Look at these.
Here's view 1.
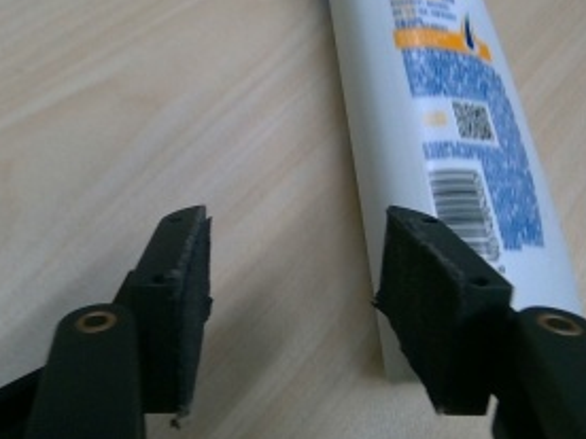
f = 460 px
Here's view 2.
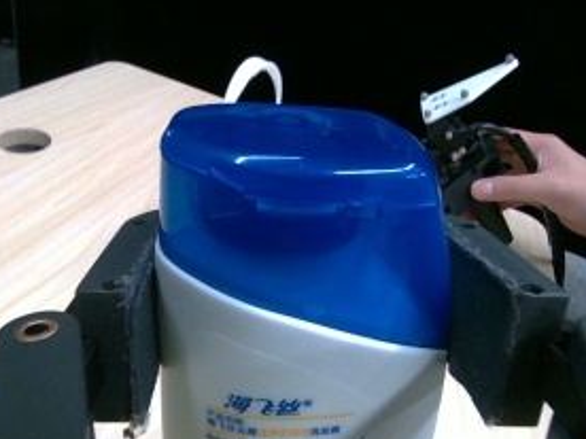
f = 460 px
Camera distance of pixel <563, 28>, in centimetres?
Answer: 96.3
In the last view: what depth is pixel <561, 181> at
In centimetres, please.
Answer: 39.5
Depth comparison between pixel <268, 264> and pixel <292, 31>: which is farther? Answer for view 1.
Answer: pixel <292, 31>
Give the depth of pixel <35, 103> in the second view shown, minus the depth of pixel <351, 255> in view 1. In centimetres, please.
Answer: 32.6
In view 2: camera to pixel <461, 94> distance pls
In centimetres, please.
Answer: 40.4
